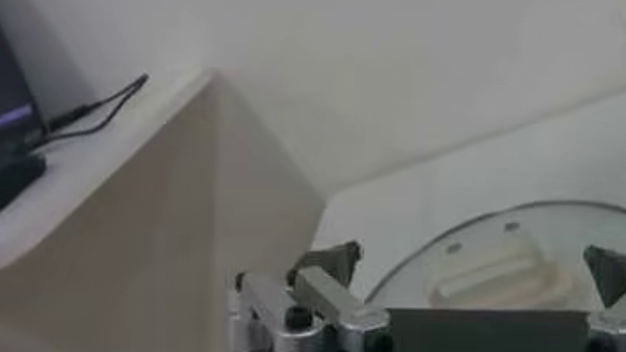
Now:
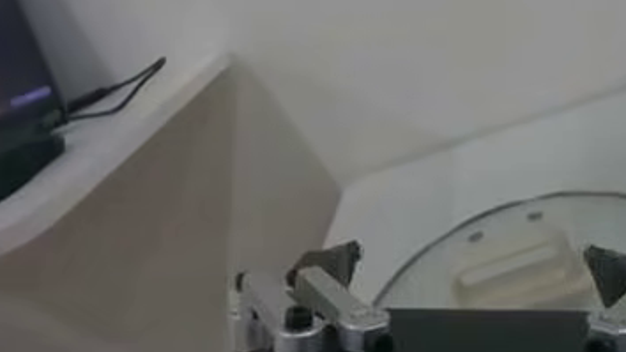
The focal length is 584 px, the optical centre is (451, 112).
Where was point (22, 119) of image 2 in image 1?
[3, 138]
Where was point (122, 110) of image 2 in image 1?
[105, 128]
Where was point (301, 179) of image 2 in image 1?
[284, 192]
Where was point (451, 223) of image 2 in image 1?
[432, 234]
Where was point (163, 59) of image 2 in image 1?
[145, 75]
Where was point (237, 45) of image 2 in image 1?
[219, 61]
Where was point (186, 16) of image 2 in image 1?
[167, 34]
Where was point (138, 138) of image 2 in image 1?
[120, 157]
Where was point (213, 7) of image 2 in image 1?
[193, 25]
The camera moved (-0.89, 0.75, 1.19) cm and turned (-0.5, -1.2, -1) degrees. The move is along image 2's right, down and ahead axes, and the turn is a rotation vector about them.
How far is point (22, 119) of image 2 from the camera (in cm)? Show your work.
Match in image 1: (3, 138)
Lens distortion: too large to triangulate
Depth ≈ 65.3 cm
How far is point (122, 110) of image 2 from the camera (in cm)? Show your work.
Match in image 1: (105, 128)
Lens distortion: small
Without the rotation = (105, 128) rotated by (0.5, 1.2, 1) degrees = (121, 117)
Disparity in y = 117 - 110 = 7 px, too small to triangulate
Depth ≈ 57.8 cm
